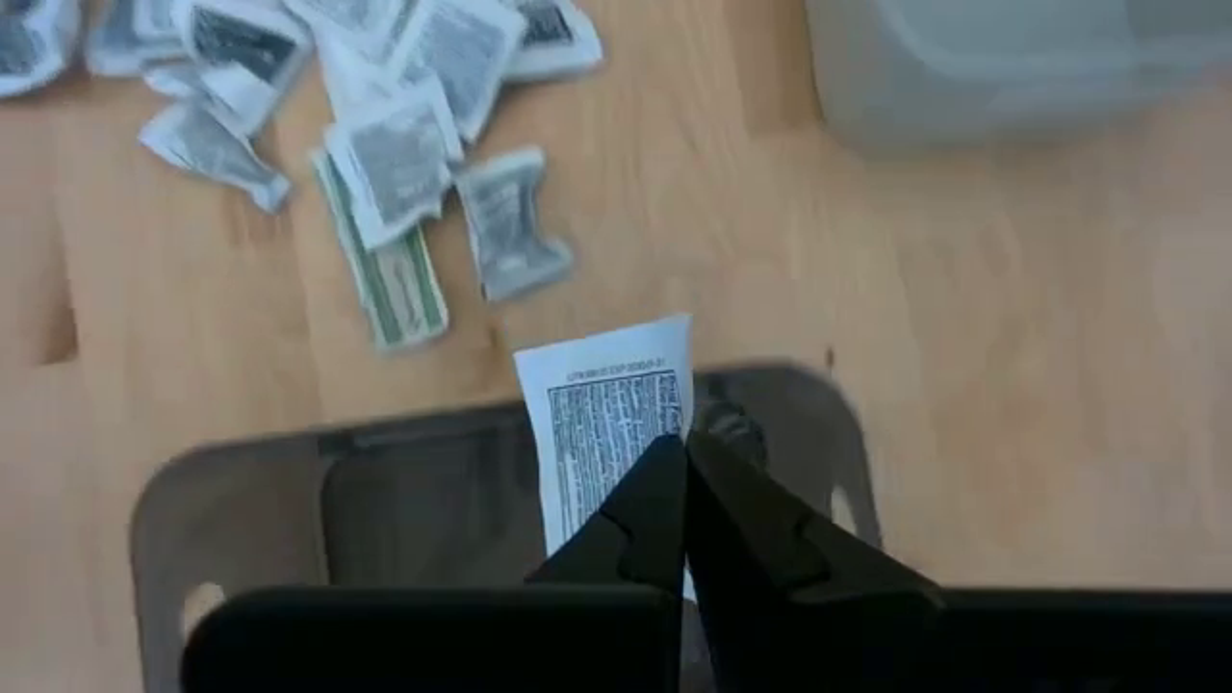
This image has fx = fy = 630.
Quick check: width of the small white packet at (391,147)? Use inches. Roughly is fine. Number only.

2

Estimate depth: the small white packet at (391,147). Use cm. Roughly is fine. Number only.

24

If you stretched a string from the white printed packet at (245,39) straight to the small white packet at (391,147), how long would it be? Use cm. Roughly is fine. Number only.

7

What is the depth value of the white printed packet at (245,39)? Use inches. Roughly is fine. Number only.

10

